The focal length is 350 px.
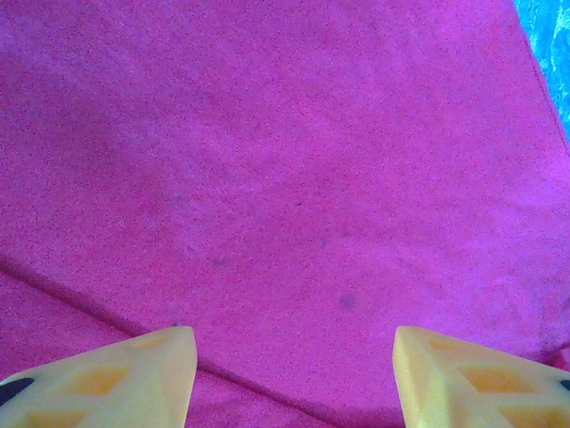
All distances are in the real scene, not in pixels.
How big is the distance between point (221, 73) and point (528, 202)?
0.694ft

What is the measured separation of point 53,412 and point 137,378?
0.014 meters

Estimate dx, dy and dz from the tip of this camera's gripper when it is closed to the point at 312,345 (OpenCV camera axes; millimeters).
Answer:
(11, 36, 98)

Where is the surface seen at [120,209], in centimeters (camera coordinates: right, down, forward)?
(-6.2, -0.2, 12.7)

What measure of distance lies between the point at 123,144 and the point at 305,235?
3.37 inches

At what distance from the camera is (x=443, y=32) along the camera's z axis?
156 millimetres

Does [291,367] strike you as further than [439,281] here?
No

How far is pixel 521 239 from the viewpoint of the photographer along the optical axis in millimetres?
237

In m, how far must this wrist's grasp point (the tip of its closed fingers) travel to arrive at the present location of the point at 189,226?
0.069

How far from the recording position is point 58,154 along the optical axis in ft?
0.371

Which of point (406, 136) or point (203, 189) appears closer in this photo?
point (203, 189)

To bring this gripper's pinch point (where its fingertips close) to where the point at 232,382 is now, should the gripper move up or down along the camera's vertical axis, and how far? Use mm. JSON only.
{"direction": "down", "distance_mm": 49}

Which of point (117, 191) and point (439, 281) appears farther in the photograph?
point (439, 281)

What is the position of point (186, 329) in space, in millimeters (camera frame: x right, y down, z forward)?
(-26, 29, 88)

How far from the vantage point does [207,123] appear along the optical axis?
5.07 inches

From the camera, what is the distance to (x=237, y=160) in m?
0.138

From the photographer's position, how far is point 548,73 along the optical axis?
192 mm

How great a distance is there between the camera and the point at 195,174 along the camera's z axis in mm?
134

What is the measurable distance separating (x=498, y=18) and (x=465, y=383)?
0.574 feet

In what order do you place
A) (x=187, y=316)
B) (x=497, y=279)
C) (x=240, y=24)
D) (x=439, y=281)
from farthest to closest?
(x=497, y=279) → (x=439, y=281) → (x=187, y=316) → (x=240, y=24)

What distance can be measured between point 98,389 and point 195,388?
0.106 meters

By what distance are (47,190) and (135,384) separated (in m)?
0.084

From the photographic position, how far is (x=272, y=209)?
0.500 ft

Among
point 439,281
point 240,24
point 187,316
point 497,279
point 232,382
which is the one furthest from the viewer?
point 497,279

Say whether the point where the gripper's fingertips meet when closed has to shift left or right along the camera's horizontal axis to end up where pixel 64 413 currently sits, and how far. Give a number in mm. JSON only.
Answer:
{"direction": "left", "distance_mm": 40}

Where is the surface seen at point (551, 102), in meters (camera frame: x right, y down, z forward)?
(0.153, -0.065, 0.202)

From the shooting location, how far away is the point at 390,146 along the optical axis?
16.6 cm
